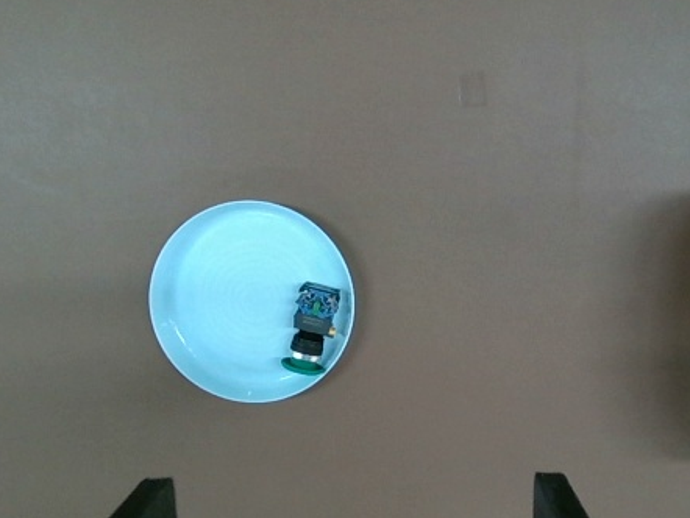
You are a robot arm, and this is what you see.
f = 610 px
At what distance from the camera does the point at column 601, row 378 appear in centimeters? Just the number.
54.7
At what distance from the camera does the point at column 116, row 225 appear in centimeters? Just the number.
57.6
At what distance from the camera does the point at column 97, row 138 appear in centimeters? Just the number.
56.8
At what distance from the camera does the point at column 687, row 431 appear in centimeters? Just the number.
54.4
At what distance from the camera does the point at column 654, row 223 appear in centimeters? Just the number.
52.6
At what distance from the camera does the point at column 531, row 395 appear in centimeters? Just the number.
55.5
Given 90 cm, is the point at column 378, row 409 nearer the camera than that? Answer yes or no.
Yes
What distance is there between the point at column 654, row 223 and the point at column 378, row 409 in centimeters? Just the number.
30.7
